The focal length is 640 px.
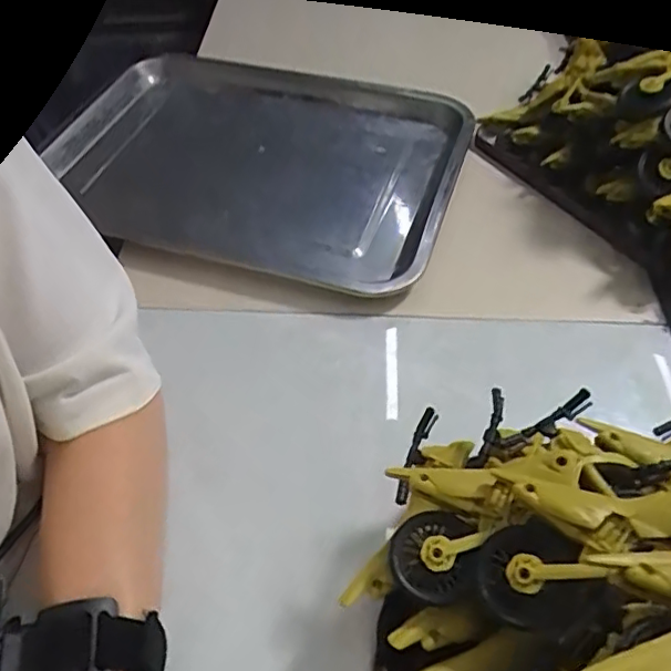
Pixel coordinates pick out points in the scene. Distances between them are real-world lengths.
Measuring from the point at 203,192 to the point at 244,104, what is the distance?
0.430 feet

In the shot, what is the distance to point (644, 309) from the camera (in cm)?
44.2

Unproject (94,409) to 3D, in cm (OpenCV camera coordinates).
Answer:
(-12.0, 3.7, 31.7)

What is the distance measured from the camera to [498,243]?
0.552 metres

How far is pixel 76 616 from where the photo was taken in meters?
0.271

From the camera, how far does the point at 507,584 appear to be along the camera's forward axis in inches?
9.85

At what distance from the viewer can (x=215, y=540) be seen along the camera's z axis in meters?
0.348

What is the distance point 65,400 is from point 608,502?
9.76 inches

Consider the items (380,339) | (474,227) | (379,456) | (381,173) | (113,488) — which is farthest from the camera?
(474,227)

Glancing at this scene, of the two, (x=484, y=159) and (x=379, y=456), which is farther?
(x=484, y=159)

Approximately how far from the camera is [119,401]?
323 millimetres

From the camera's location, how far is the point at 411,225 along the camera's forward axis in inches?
19.58

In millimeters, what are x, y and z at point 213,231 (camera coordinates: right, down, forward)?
(-92, -78, 479)

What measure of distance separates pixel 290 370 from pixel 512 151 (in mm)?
265

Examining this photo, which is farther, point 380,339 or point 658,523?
point 380,339

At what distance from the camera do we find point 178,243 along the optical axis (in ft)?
1.497

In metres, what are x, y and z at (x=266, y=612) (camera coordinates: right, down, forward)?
(-0.035, 0.139, 0.320)

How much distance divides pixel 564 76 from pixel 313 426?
0.344 m

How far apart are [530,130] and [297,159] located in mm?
192

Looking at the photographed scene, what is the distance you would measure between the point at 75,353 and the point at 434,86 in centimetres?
43.1

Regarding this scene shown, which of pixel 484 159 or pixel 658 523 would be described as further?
pixel 484 159

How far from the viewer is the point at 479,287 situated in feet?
1.987

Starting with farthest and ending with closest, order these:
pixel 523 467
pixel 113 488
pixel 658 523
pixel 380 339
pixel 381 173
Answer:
1. pixel 381 173
2. pixel 380 339
3. pixel 113 488
4. pixel 523 467
5. pixel 658 523
